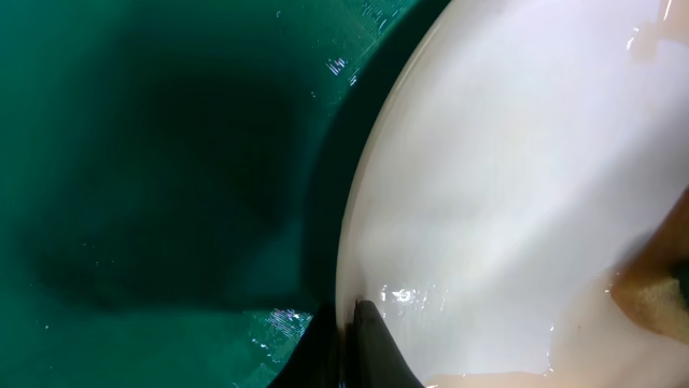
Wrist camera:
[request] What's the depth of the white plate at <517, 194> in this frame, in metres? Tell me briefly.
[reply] I'd estimate 0.10 m.
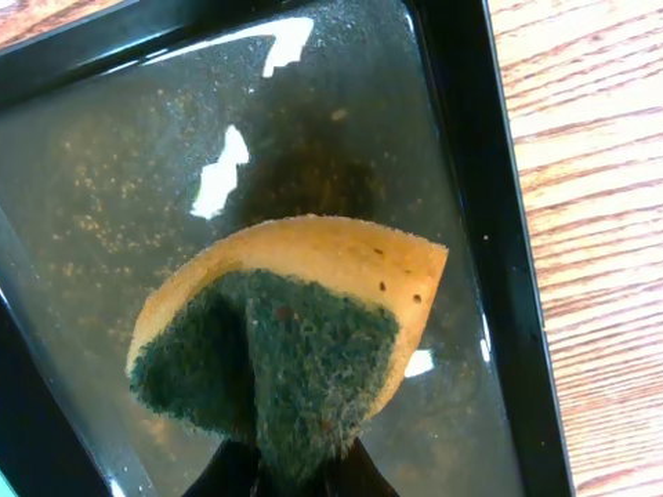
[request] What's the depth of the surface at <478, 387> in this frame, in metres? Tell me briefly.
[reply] I'd estimate 0.19 m.
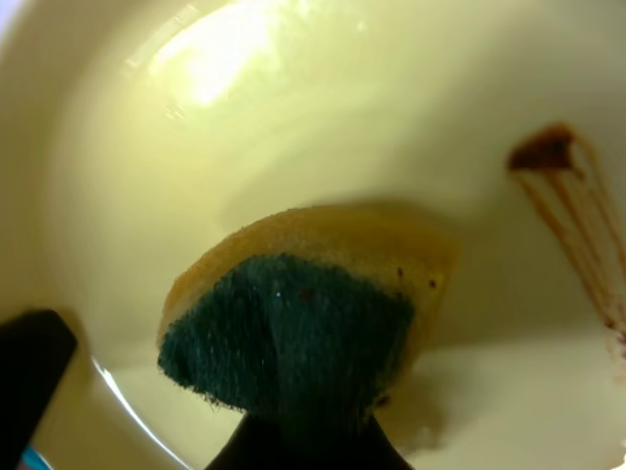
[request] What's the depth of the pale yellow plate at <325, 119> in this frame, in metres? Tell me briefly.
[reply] I'd estimate 0.09 m.
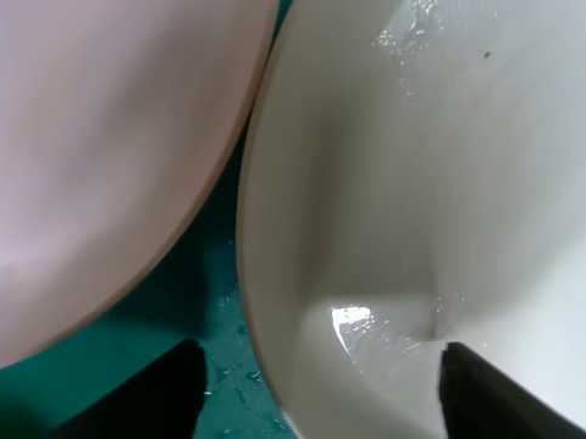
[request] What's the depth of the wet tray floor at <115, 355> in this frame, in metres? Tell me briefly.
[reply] I'd estimate 0.11 m.
